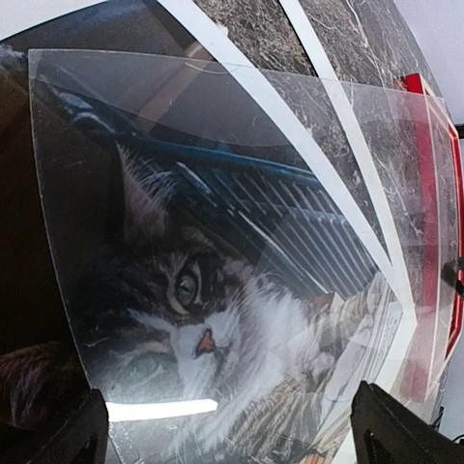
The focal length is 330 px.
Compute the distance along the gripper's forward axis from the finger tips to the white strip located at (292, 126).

0.11 m.

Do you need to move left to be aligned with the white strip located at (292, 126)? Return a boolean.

False

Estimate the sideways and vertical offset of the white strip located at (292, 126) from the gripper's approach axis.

Right 0.03 m; up 0.07 m.

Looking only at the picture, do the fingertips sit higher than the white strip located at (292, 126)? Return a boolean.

False.

